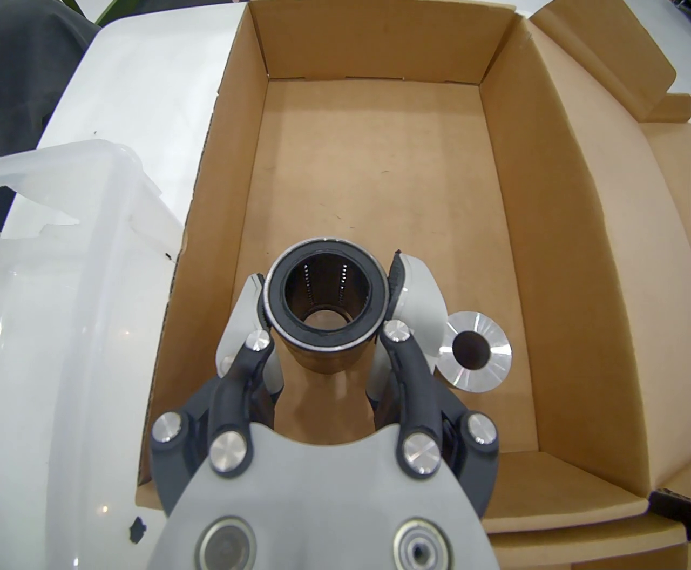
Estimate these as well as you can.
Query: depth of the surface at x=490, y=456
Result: 0.062 meters
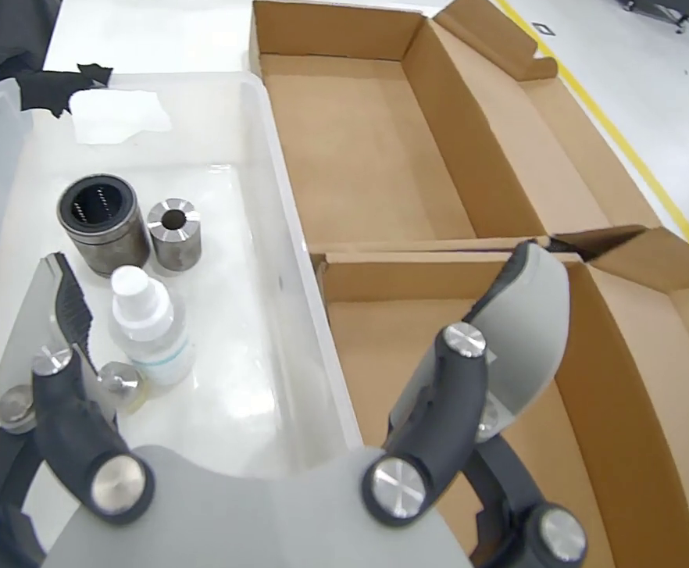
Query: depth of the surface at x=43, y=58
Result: 0.406 meters
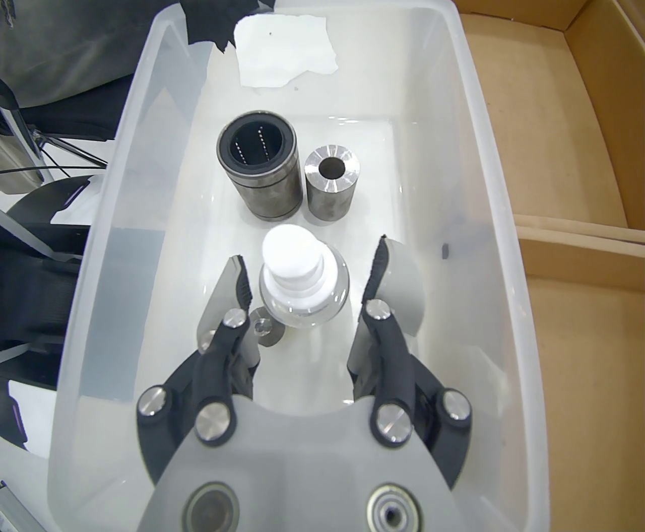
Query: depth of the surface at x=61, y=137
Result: 0.443 meters
